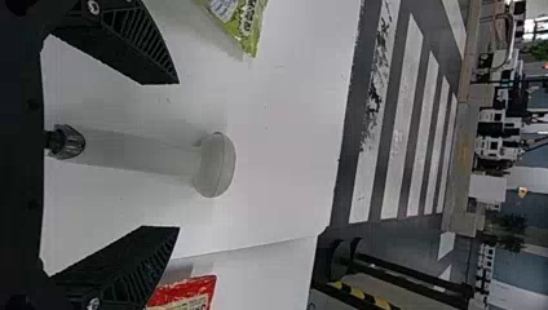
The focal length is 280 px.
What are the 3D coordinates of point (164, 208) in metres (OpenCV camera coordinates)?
(-0.125, 0.061, 0.309)

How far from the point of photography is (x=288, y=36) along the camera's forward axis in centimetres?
43.2

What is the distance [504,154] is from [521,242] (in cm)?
645.9

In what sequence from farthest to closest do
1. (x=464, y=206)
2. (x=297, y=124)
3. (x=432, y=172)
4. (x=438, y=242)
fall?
1. (x=464, y=206)
2. (x=438, y=242)
3. (x=432, y=172)
4. (x=297, y=124)

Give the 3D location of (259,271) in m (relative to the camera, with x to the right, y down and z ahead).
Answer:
(-0.033, 0.202, 0.478)

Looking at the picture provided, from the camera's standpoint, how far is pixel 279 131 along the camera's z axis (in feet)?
1.440

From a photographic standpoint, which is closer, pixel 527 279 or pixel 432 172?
pixel 432 172

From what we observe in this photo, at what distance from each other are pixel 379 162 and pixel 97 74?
276.6 cm

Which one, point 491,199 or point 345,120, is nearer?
point 345,120

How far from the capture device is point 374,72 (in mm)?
2465

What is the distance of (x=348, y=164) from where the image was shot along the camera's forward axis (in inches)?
88.61

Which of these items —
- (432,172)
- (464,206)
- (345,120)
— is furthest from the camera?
(464,206)

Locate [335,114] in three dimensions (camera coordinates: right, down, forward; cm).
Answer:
(11.4, -7.9, 56.0)

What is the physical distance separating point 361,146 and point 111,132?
2.308 meters

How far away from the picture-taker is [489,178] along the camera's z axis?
7.069 metres

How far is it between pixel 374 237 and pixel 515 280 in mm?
13142

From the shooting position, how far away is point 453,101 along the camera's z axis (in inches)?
206.43

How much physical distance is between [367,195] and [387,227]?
30.50 inches

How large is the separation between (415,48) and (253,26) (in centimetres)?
351.9

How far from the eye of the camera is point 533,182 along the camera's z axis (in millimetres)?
11568

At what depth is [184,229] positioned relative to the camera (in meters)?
0.332

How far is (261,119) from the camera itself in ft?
1.334

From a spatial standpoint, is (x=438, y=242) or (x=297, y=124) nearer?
(x=297, y=124)
